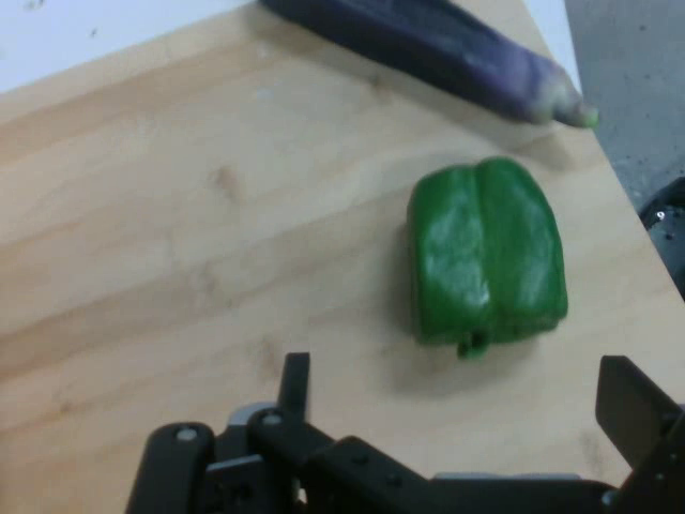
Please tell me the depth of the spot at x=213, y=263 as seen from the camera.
Along the camera's viewing axis, the spot at x=213, y=263 is 33.2 centimeters out.
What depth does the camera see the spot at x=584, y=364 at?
In this image, the depth of the spot at x=584, y=364 is roughly 30.6 centimeters.
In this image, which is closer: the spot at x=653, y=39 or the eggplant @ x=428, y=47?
In the depth comparison of the spot at x=653, y=39 and the eggplant @ x=428, y=47, the closer one is the eggplant @ x=428, y=47.
